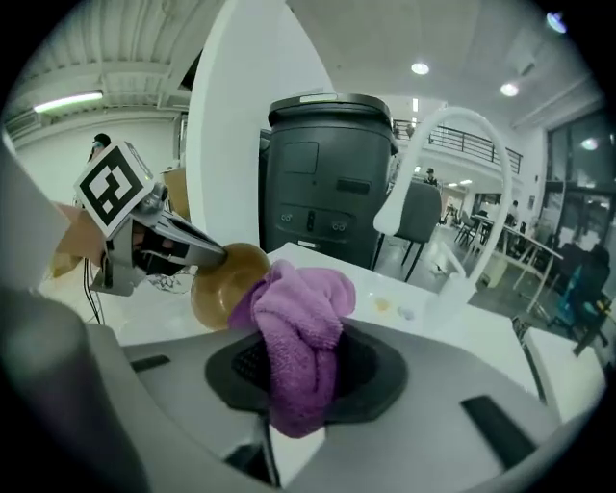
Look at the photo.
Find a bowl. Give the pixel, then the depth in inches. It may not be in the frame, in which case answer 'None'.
(218, 286), 7.1 inches
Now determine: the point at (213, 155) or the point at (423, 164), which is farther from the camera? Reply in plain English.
Of the point at (213, 155) and the point at (423, 164), the one with the larger depth is the point at (423, 164).
